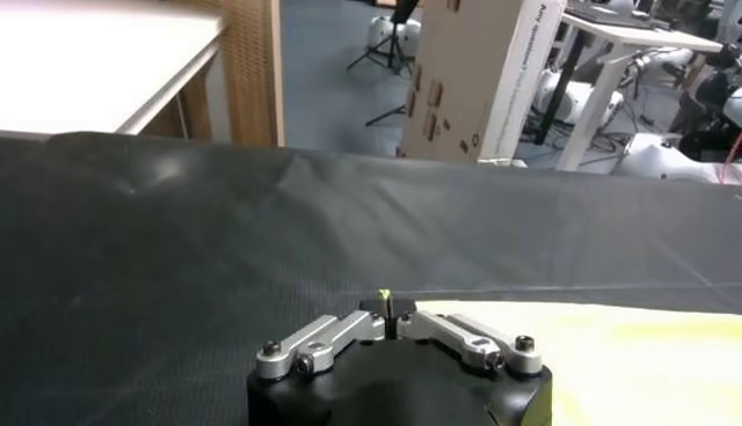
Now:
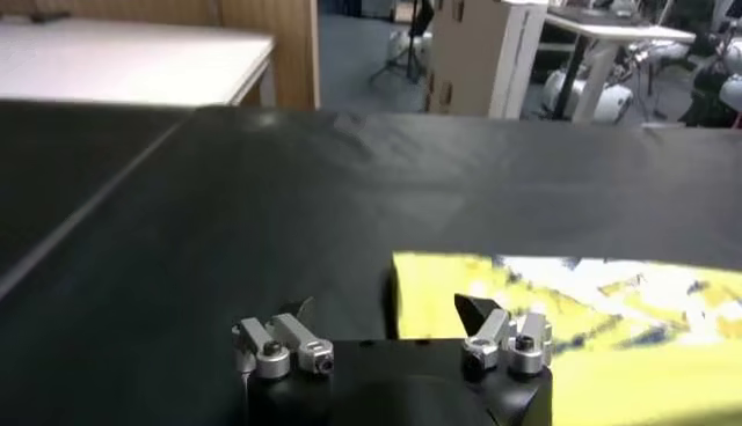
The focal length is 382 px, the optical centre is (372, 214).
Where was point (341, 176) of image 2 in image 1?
[281, 320]
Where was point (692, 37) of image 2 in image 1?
[718, 47]
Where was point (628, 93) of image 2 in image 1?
[620, 97]
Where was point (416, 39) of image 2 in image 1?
[400, 26]
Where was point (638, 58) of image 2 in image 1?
[639, 62]
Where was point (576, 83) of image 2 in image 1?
[570, 85]
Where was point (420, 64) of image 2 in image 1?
[403, 53]
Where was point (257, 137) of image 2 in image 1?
[138, 209]
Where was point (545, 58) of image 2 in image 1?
hidden
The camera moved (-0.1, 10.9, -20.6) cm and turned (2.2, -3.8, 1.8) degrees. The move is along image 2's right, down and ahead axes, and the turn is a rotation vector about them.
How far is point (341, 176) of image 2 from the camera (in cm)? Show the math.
Match in image 1: (281, 320)
Lens distortion: small
Without the rotation = (281, 320) rotated by (-2.2, 3.8, -1.8) degrees = (310, 337)
Disparity in y = 337 - 176 = 161 px
Pixels from centre = 337 - 214 = 123 px
Depth = (focal length * move down - pixels from centre * move ahead) / disparity = (382 * 10.9 - 123 * (-20.6)) / 161 = (4163.8 - (-2533.8)) / 161 = 6697.6 / 161 = 41.6 cm
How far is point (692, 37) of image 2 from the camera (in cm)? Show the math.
Match in image 1: (718, 47)
Lens distortion: small
Without the rotation = (718, 47) rotated by (-2.2, 3.8, -1.8) degrees = (755, 42)
Disparity in x = 755 - 692 = 63 px
Pixels from centre = 755 - 372 = 383 px
Depth = (focal length * move right - pixels from centre * move ahead) / disparity = (382 * (-0.1) - 383 * (-20.6)) / 63 = (-38.2 - (-7889.8)) / 63 = 7851.6 / 63 = 124.6 cm
